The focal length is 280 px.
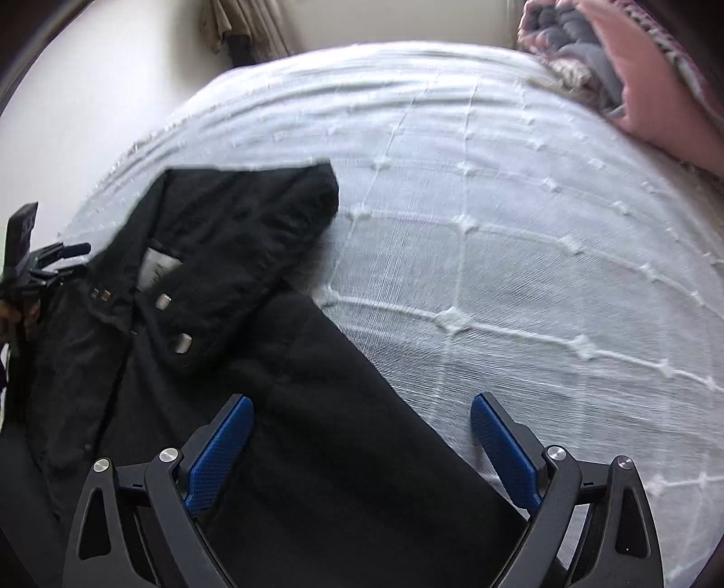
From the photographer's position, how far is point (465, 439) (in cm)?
9.8

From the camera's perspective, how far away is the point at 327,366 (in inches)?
4.18

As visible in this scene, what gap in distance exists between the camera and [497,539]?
6.6cm

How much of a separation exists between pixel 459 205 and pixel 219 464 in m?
0.179

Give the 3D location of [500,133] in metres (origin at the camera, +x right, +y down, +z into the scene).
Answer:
(0.129, -0.171, 0.193)

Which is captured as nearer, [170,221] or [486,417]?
[486,417]

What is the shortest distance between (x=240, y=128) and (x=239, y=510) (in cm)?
42.9

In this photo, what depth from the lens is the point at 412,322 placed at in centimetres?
12.6

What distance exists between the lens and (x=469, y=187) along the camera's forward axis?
0.162 m

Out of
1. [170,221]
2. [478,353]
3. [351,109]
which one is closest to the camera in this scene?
[478,353]

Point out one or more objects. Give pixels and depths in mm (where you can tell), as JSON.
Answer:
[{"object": "collar", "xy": [235, 217]}, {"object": "jacket", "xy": [316, 362], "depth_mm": 108}]

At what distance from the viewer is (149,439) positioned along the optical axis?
102 millimetres

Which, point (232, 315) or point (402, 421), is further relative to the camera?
point (232, 315)

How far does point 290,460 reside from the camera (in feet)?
0.313

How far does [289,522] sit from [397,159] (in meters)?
0.233

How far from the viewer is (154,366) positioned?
4.78 inches

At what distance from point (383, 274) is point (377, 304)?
1.8cm

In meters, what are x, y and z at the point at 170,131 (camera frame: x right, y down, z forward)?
(-0.493, -0.481, 0.475)
